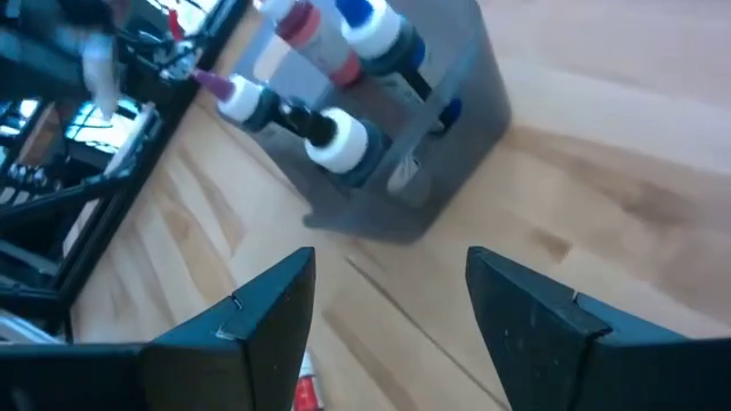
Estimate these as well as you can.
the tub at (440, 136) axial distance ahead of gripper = 3.7 inches
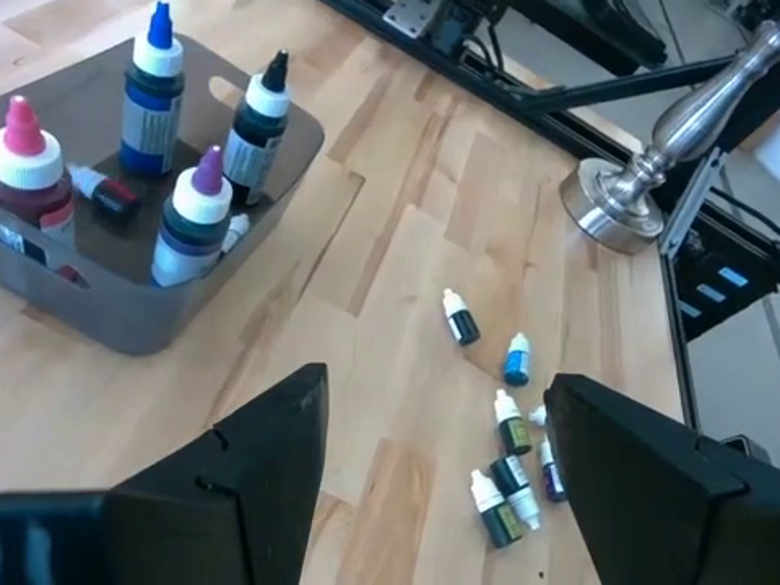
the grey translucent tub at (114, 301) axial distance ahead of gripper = 5.7 inches
